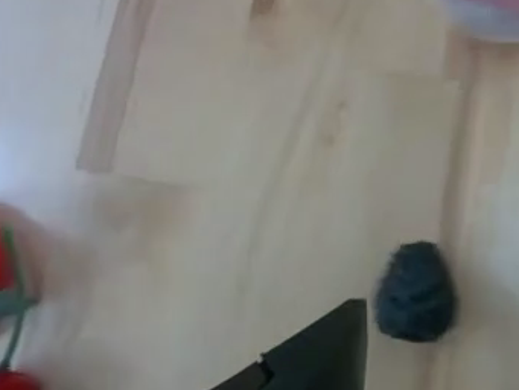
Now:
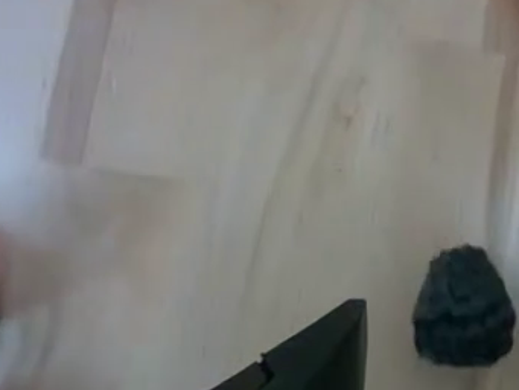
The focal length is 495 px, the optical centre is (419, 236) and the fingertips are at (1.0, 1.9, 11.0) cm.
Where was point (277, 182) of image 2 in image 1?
[271, 190]
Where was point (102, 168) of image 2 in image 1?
[127, 176]
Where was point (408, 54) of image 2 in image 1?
[380, 82]
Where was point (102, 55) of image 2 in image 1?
[130, 88]
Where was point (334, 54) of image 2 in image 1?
[318, 84]
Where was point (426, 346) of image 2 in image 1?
[385, 324]
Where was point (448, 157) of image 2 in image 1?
[410, 169]
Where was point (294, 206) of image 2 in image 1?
[284, 210]
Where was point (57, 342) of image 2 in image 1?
[84, 322]
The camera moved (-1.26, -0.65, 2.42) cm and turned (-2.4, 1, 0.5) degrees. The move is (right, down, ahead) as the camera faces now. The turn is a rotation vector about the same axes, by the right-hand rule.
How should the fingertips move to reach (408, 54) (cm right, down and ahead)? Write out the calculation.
Same point in image 1: (380, 82)
Lens distortion: small
Without the rotation = (380, 82) rotated by (2.4, -1, -0.5) degrees = (369, 59)
Parallax in x = 369 − 408 = -39 px
Pixels from centre = 369 − 419 = -50 px
Depth = (focal length × move right − pixels from centre × move ahead) ÷ parallax = (495 × (-1.26) − (-50) × 2.42) ÷ (-39) = (-623.7 − (-121)) ÷ (-39) = -502.7 ÷ (-39) = 12.9 cm
Right of the camera = (x − centre x) × depth ÷ focal length = (408 − 419) × 12.9 ÷ 495 = -0.3 cm
Down from the camera = (y − centre y) × depth ÷ focal length = (54 − 236) × 12.9 ÷ 495 = -4.7 cm
Offset = (right, down, depth) − fingertips = (-0.3, -4.7, 12.9) − (1.0, 1.9, 11.0) = (-1.3, -6.6, 1.9) cm
Between the fingers? no
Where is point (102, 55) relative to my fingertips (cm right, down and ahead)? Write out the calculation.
Same point in image 1: (130, 88)
Lens distortion: small, but the point shifts too little to triangulate reliably
Depth by eye ≈ 13.0 cm
Right of the camera ≈ -8.5 cm
Down from the camera ≈ -4.8 cm
Offset = (right, down, depth) − fingertips = (-8.5, -4.8, 13.0) − (1.0, 1.9, 11.0) = (-9.5, -6.7, 2.0) cm
Between the fingers? no
